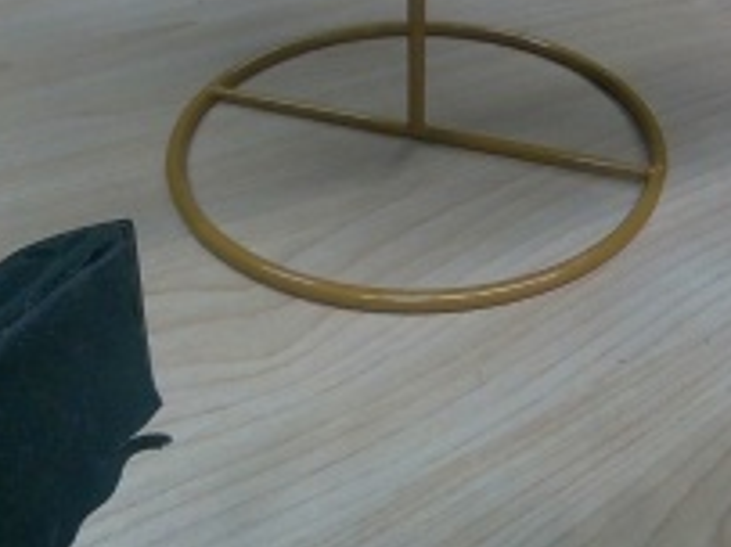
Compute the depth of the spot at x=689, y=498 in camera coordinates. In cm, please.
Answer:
15.8 cm.
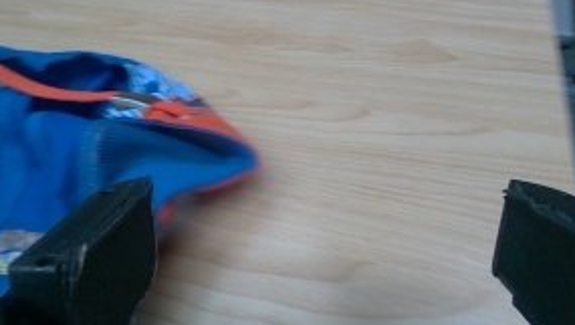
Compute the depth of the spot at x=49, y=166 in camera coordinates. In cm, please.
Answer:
19.8 cm.
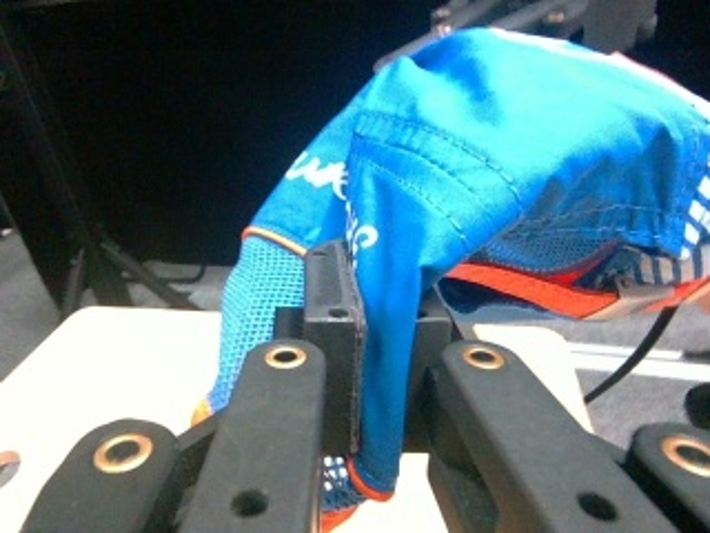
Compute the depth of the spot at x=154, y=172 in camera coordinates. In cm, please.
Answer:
157.1 cm.
